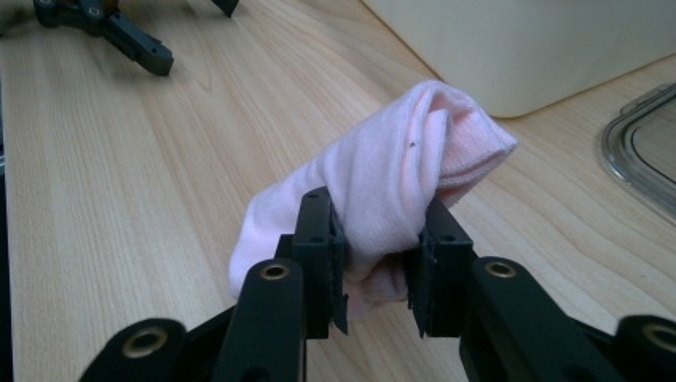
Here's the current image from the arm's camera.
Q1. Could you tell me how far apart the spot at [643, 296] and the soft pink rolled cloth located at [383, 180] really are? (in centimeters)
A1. Estimated: 13.5 cm.

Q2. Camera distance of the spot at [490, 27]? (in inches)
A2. 6.3 in, roughly.

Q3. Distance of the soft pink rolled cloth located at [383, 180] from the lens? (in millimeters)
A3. I'd say 82 mm.

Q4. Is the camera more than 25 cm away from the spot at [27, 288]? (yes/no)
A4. No

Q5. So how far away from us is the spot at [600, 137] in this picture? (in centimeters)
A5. Roughly 18.7 cm from the viewpoint.

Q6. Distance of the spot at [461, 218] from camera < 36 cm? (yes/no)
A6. Yes

